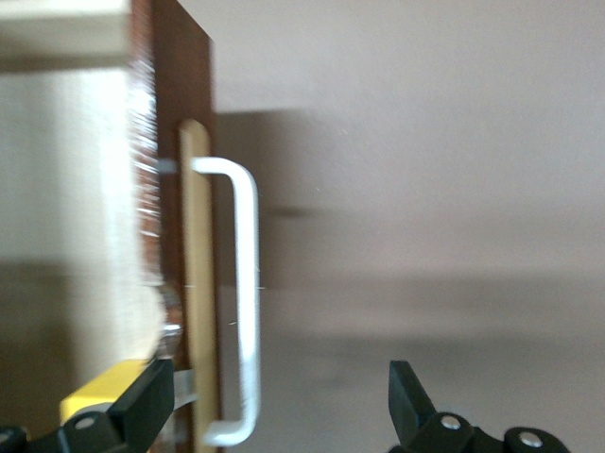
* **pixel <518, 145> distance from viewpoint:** 30.3cm
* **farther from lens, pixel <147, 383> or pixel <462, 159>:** Pixel <462, 159>
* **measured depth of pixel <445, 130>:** 31.1cm
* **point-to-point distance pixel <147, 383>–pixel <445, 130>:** 28.9cm
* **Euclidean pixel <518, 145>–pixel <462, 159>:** 4.5cm
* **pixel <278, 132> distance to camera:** 33.5cm
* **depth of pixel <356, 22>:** 31.2cm
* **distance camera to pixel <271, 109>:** 33.3cm
